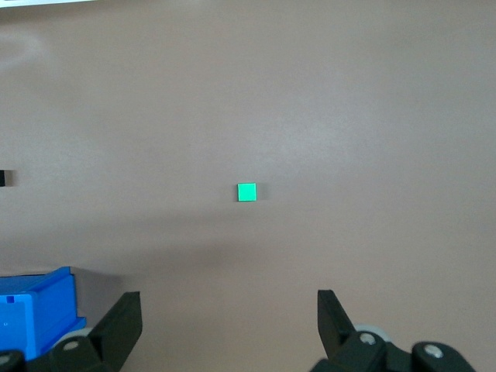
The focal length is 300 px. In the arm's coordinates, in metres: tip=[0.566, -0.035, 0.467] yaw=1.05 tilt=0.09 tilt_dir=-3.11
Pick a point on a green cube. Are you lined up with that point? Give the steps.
Green cube: at (246, 190)
Where the gripper would land: (253, 206)
Error right in the picture ≈ -0.012 m
Error up in the picture ≈ 0.036 m
Picture right, in the arm's axes = (cos(yaw), sin(yaw)) = (cos(1.05), sin(1.05)) = (0.498, 0.867)
Picture up, in the arm's axes = (-sin(yaw), cos(yaw)) = (-0.867, 0.498)
Move = error right × picture right + error up × picture up = -0.012 × (0.498, 0.867) + 0.036 × (-0.867, 0.498) = (-0.037, 0.008) m
Goal = tip + move = (0.566, -0.035) + (-0.037, 0.008) = (0.529, -0.027) m
Length of the move = √((-0.037)² + 0.008²) = 0.038 m
Lined up (within 0.02 m)? 0.038 ≥ 0.02, so no
